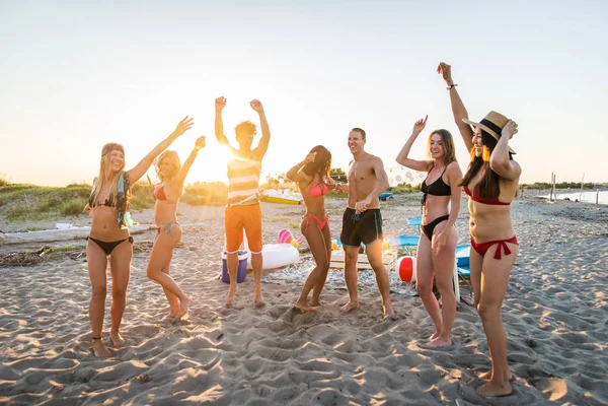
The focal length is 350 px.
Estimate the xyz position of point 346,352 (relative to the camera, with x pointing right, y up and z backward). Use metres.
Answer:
(0.44, -1.55, -3.67)

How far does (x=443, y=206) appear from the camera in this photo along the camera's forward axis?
3658mm

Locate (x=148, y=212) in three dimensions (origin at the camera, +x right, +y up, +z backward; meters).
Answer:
(-8.84, -0.55, -20.09)

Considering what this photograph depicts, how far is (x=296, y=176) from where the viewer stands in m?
4.71

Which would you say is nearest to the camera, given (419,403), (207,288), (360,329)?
(419,403)

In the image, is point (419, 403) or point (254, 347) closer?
point (419, 403)

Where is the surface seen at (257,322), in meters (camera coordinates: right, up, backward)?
(-0.58, -1.50, -4.46)

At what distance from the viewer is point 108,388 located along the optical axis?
306 cm

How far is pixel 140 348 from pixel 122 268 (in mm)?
910

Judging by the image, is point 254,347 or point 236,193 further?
point 236,193

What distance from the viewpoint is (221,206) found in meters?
24.6

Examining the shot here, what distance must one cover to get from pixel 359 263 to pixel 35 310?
5159mm

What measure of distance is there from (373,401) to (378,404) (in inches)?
2.2

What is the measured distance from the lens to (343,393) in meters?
2.93

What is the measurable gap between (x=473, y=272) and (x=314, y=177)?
2.42m

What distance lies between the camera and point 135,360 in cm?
351

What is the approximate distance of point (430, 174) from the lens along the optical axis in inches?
152

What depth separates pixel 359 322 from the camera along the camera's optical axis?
4.47 metres

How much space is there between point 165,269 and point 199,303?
975 millimetres

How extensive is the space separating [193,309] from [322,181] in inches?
101

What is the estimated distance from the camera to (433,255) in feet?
12.0

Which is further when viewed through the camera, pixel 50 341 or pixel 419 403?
pixel 50 341

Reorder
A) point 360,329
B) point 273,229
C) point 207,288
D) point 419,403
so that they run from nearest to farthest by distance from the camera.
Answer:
point 419,403, point 360,329, point 207,288, point 273,229
